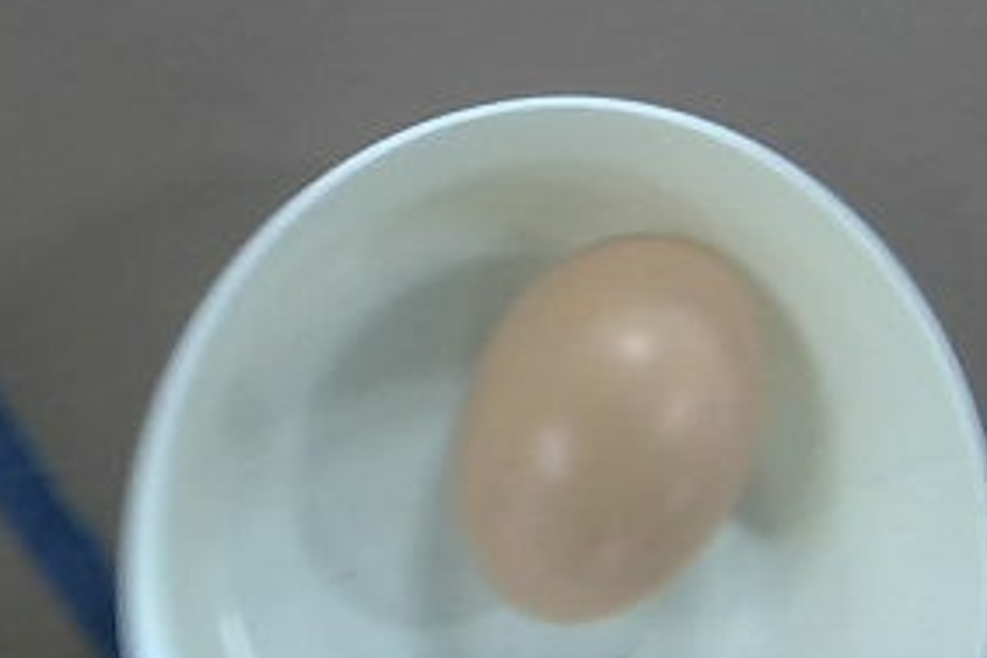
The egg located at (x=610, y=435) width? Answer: 4 cm.
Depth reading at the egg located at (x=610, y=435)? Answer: 22 cm.
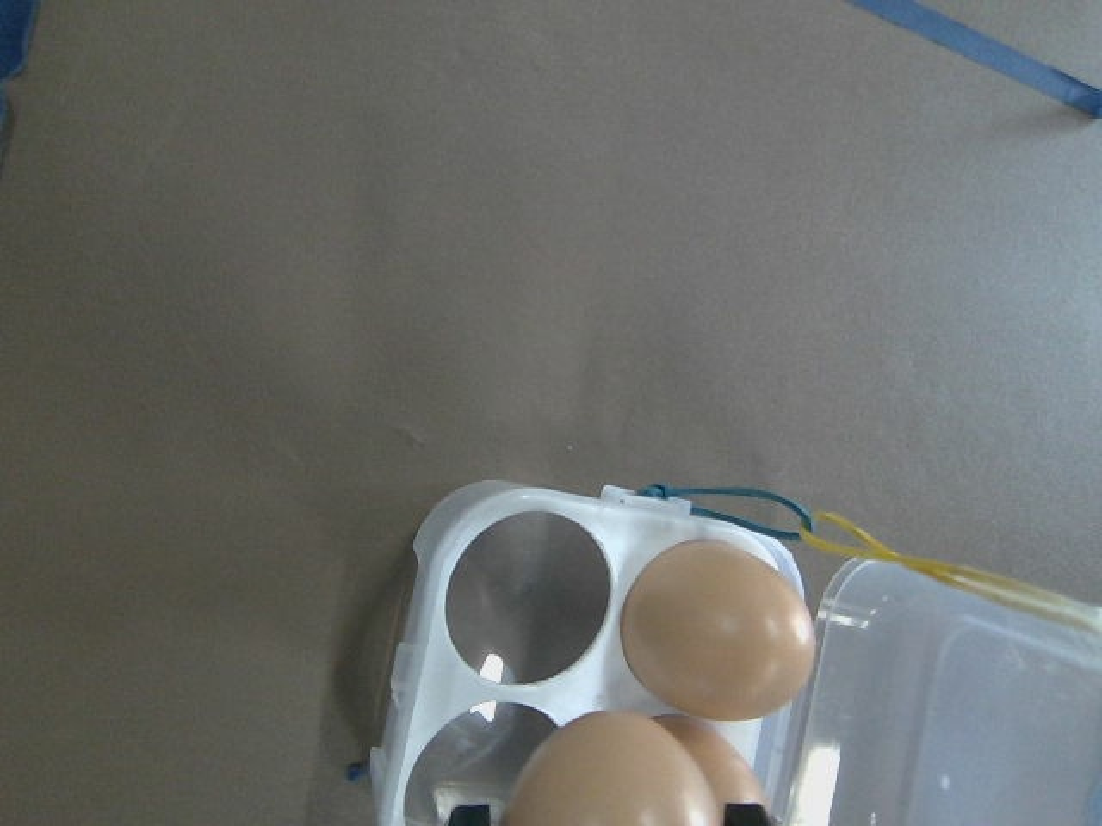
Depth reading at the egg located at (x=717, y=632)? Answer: 19 cm.
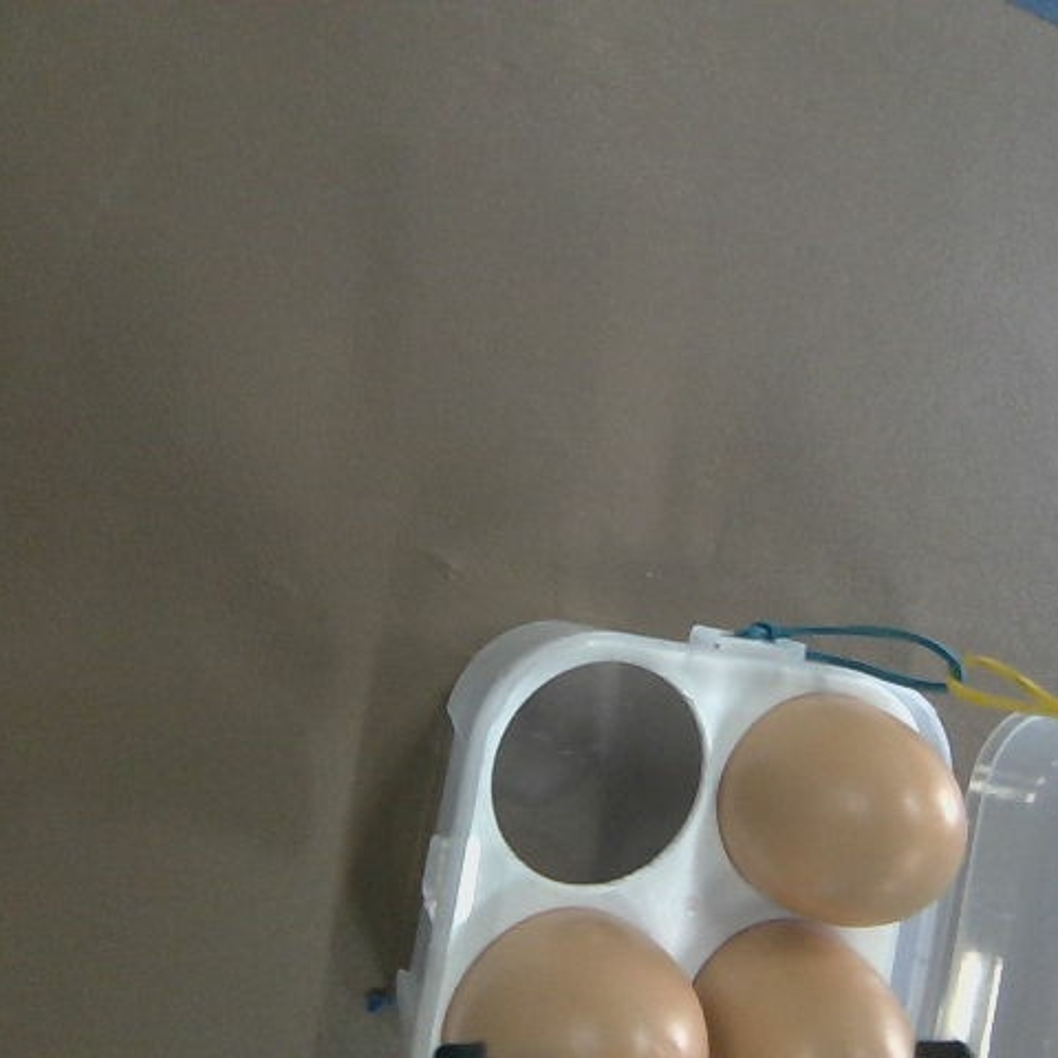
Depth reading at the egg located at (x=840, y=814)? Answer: 19 cm.
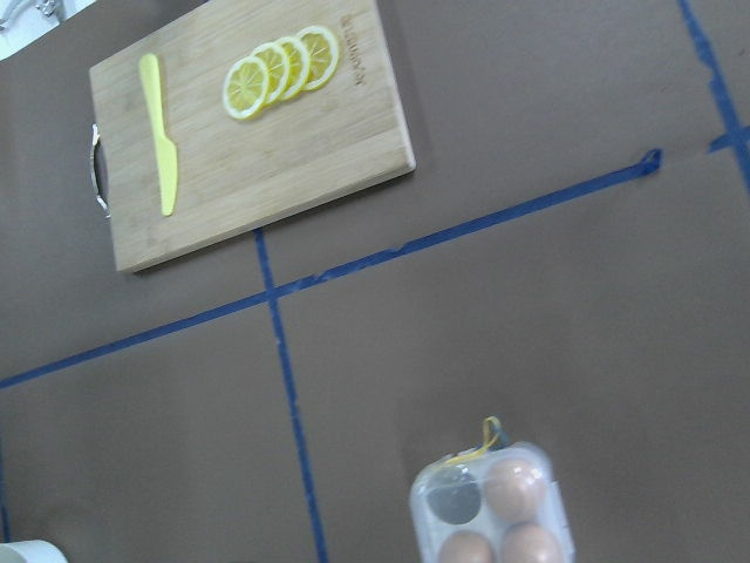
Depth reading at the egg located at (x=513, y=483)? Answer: 37 cm.
